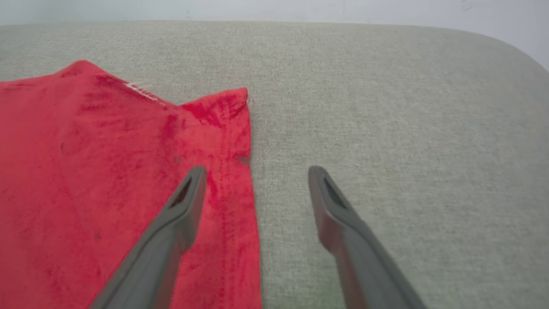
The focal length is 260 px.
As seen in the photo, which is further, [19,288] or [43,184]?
[43,184]

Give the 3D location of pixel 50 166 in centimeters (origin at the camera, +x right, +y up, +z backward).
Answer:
(-13.0, -0.7, -13.6)

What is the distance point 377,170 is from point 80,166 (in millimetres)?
166

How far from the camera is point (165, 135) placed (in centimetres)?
14.8

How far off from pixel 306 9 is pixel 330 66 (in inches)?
11.11

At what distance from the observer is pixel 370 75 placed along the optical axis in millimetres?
230

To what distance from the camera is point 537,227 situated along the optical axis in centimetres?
14.5

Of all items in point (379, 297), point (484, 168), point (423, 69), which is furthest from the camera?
point (423, 69)

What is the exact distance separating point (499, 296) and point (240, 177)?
0.451 feet

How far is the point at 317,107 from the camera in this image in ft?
0.641

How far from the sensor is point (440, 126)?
190mm

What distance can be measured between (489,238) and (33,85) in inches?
11.75

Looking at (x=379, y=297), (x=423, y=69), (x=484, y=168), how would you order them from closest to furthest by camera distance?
(x=379, y=297) → (x=484, y=168) → (x=423, y=69)

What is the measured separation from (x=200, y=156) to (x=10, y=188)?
108 mm

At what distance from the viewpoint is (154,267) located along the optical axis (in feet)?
0.205

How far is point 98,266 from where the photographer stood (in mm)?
108

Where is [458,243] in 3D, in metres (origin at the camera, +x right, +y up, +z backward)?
(0.094, -0.046, -0.135)

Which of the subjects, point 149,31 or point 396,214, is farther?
point 149,31

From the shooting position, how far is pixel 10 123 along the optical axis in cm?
15.3

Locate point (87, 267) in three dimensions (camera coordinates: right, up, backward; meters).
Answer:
(-0.086, -0.052, -0.108)

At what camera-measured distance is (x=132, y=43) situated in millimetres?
255

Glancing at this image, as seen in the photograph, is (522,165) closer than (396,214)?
No

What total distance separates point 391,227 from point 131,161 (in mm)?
141
